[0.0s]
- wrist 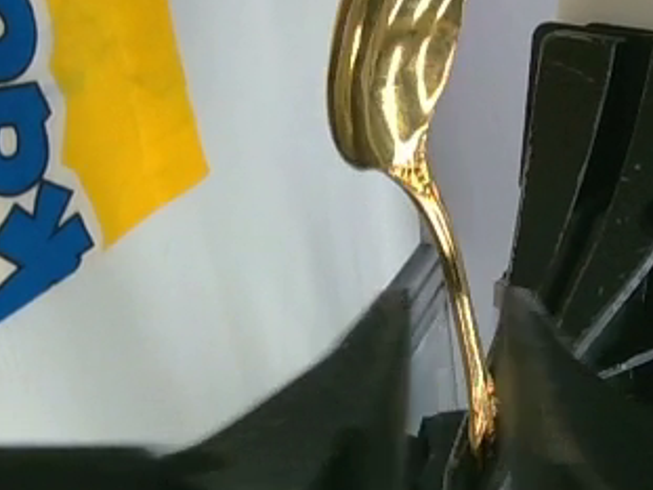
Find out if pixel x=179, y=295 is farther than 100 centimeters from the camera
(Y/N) N
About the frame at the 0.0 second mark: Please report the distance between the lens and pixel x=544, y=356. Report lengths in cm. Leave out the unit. 10.4
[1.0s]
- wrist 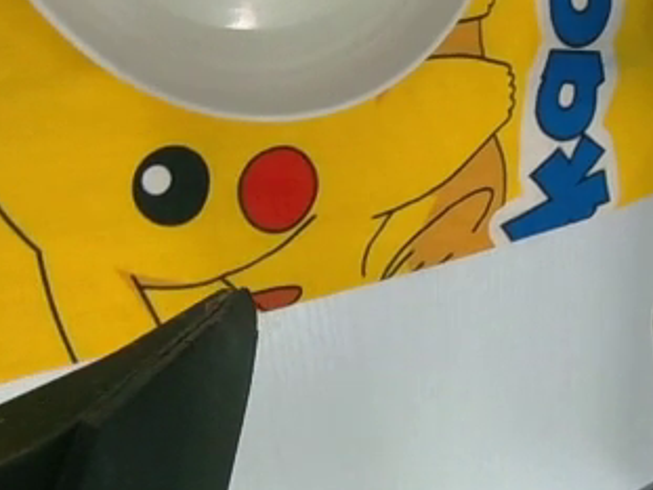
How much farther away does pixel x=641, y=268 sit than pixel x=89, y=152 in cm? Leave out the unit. 15.9
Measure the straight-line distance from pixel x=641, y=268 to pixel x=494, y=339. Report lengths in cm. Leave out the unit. 11.0
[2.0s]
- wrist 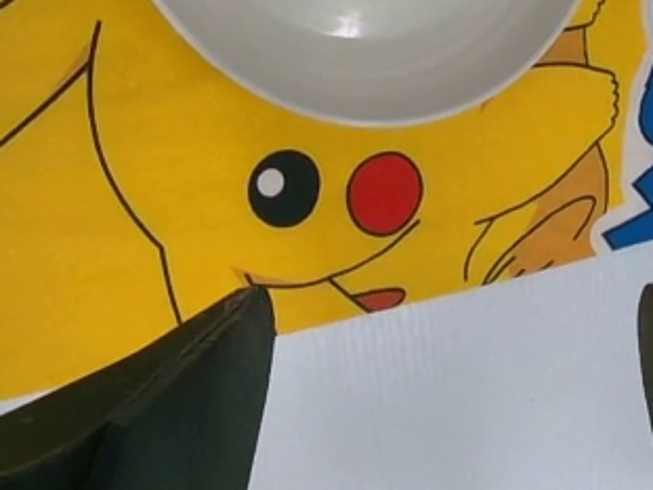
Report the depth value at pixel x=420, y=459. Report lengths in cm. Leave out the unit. 38.0
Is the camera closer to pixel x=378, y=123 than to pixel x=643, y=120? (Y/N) Y
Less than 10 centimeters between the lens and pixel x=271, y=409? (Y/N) N
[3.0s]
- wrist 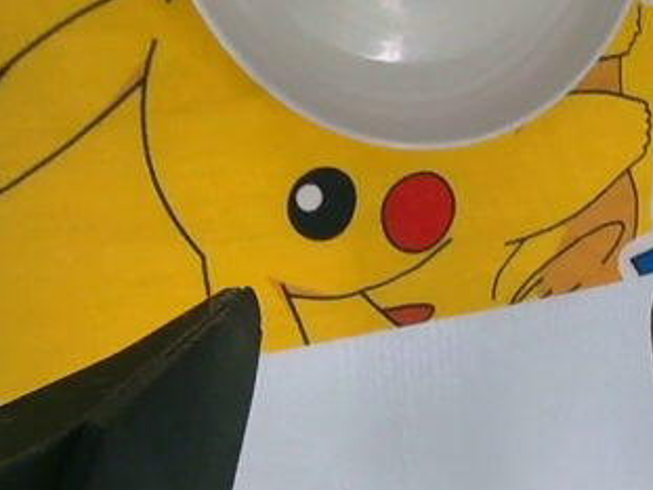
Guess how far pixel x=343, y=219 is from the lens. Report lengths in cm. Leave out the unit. 33.5
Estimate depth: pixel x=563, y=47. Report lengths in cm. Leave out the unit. 32.6
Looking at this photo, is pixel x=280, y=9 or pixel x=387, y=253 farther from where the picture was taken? pixel x=387, y=253
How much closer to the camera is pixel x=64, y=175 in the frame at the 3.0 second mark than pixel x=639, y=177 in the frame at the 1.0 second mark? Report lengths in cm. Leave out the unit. 13.5
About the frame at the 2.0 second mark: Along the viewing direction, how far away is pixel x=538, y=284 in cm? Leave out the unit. 37.9
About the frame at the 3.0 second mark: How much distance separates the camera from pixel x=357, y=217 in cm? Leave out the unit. 33.7
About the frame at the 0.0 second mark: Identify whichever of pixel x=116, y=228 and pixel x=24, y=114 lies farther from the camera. pixel x=116, y=228
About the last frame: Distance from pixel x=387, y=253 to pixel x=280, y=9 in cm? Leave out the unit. 10.9
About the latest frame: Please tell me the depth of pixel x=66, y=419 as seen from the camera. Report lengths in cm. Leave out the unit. 9.3
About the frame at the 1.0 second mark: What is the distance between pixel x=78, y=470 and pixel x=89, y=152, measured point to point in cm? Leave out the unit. 22.3
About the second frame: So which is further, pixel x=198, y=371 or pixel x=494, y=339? pixel x=494, y=339
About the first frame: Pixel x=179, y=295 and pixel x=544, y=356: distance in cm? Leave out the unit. 38.7
